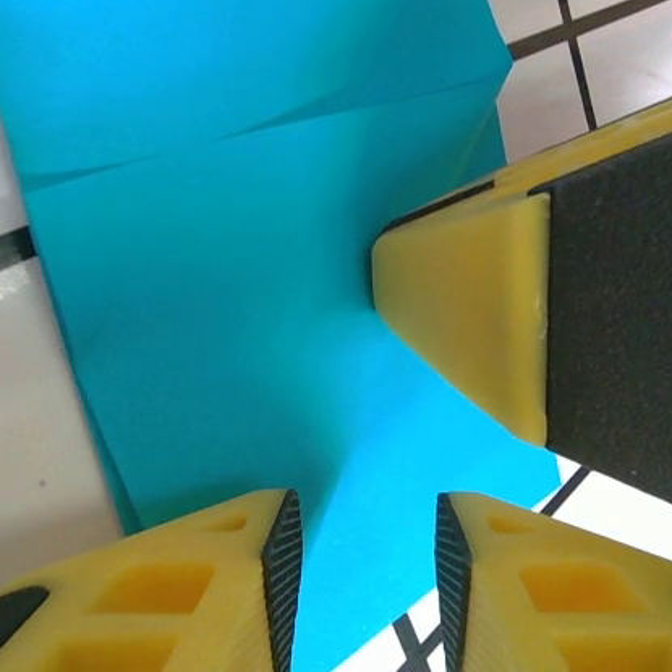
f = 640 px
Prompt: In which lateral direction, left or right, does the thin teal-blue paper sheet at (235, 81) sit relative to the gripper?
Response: left

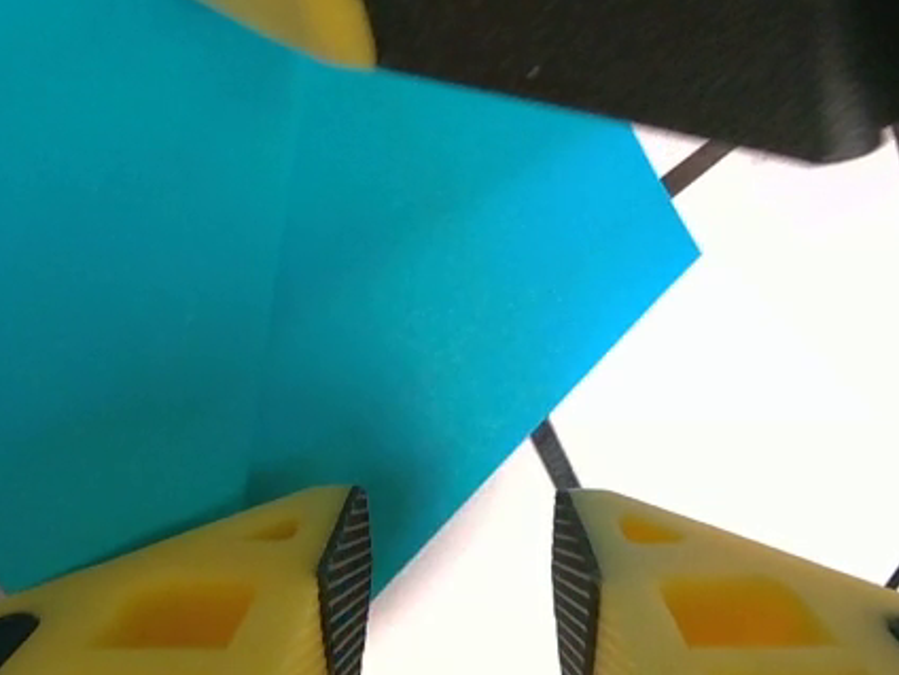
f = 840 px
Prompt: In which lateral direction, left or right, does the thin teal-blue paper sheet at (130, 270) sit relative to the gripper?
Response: left

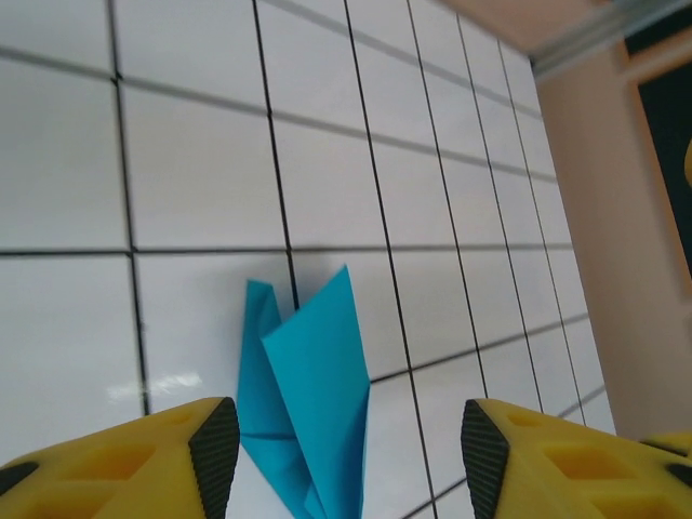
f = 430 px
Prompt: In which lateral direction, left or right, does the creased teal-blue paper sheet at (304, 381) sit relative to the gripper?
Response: left

